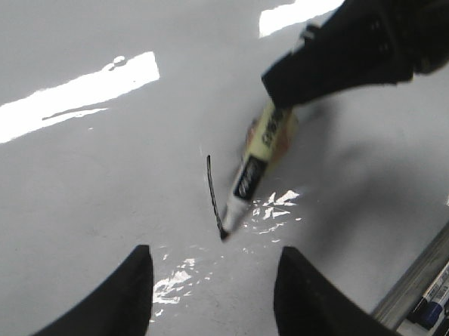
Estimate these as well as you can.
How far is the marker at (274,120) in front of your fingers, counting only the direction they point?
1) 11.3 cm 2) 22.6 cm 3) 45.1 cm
1)
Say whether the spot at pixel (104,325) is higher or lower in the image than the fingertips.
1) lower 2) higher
1)
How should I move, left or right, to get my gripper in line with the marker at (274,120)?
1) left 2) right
2)
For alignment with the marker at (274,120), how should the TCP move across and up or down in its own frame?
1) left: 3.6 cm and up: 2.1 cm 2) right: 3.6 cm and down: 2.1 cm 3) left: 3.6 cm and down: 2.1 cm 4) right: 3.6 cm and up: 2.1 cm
4)
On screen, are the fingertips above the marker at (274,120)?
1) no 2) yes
1)
